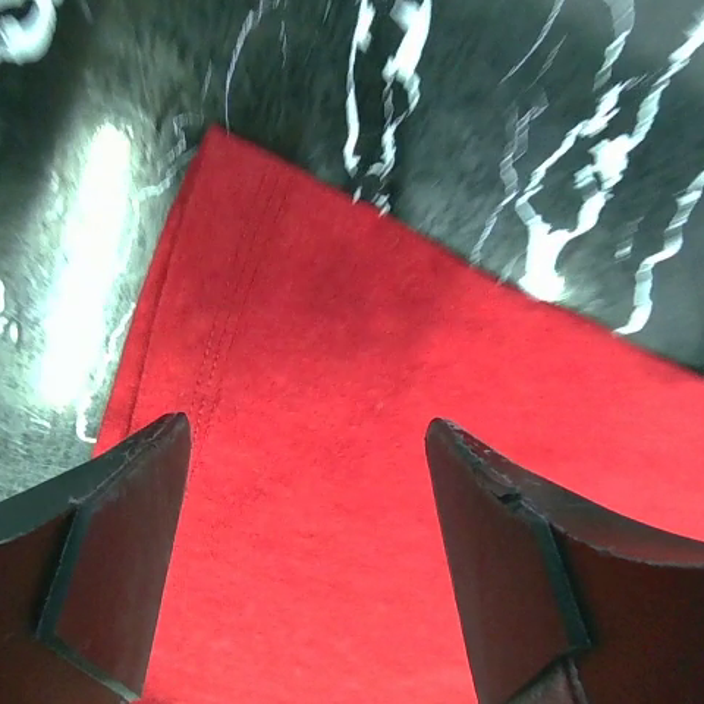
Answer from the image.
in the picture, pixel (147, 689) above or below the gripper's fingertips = below
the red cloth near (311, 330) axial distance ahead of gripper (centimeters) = 4
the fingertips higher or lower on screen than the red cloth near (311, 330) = lower
